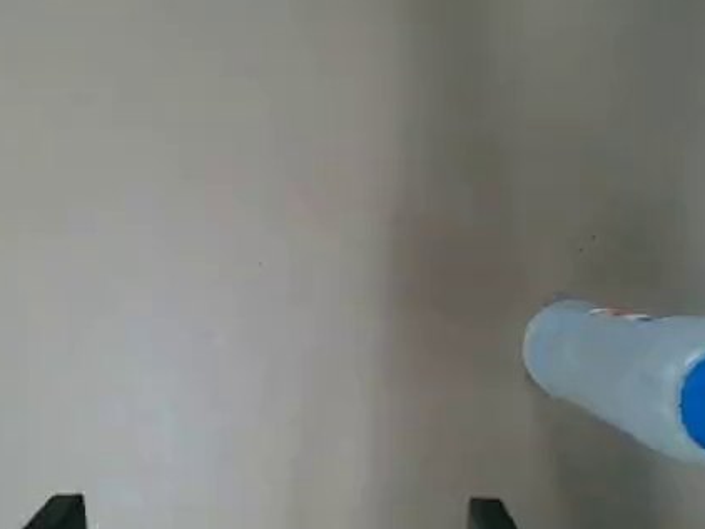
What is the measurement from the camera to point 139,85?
0.569 meters

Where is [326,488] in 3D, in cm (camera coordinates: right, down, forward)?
(-2.4, 20.4, 58.0)

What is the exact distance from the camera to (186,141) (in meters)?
0.572

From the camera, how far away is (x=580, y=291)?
59.6 cm

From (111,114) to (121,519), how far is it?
366mm

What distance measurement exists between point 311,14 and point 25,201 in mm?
302

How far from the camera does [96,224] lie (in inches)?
22.30

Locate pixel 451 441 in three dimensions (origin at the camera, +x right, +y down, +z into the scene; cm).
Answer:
(9.0, 16.2, 58.8)

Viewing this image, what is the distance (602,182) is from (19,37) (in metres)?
0.534

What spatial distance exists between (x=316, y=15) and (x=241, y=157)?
141 mm

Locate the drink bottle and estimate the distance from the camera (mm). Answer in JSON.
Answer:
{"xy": [665, 381], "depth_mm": 384}

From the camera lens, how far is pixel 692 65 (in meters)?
0.603

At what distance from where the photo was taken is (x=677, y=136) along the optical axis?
0.602 m

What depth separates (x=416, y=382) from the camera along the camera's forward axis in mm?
586

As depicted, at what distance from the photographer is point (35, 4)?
0.563m
